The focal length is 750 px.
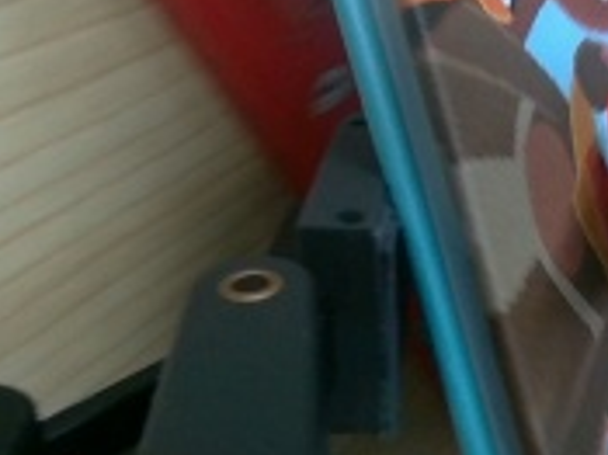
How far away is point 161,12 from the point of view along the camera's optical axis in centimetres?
15.9

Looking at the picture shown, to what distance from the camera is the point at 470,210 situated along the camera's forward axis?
0.257 feet

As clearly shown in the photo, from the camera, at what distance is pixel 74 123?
0.494 ft

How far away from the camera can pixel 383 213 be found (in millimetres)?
77

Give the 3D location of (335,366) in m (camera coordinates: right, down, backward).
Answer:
(0.003, 0.014, -0.078)

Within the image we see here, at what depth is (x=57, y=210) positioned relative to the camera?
0.149 m

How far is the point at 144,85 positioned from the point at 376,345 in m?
0.098

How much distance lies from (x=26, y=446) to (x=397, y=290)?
3.5 cm

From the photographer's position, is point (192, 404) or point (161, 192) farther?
point (161, 192)

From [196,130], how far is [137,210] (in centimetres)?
2.0

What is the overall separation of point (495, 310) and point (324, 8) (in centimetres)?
10.5

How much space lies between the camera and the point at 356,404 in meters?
0.080

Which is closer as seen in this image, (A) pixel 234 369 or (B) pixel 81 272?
(A) pixel 234 369

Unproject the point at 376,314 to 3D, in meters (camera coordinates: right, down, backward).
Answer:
(0.007, 0.008, -0.075)

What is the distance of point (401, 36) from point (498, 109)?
0.62 inches

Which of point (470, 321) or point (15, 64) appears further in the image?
point (15, 64)

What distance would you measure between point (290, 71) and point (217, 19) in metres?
0.018

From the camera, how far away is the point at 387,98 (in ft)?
0.265

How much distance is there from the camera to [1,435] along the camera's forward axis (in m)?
0.061

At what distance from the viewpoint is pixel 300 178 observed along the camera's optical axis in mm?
166

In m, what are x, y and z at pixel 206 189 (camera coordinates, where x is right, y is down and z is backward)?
(-0.019, -0.008, -0.163)
